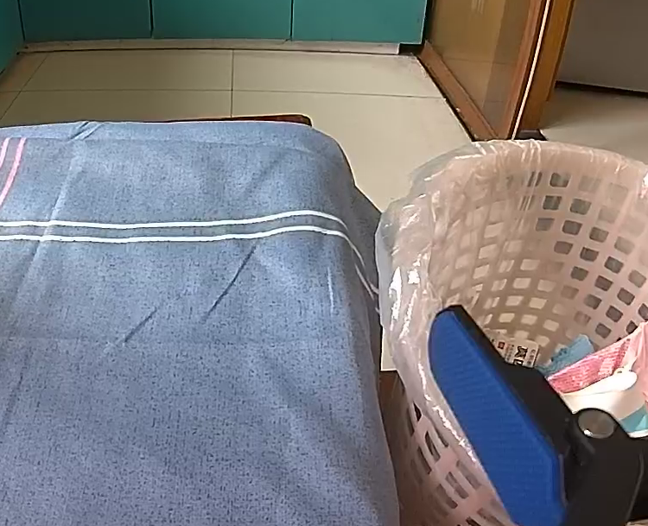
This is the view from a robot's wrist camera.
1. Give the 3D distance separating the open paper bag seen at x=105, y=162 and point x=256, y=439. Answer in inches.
I don't see an open paper bag.
2. Which has the larger depth value, point x=157, y=228 or point x=494, y=121?
Point x=494, y=121.
3. Give the depth of the white lattice basket seen at x=592, y=294 relative to the camera. Answer in inches.
About 15.3 inches.
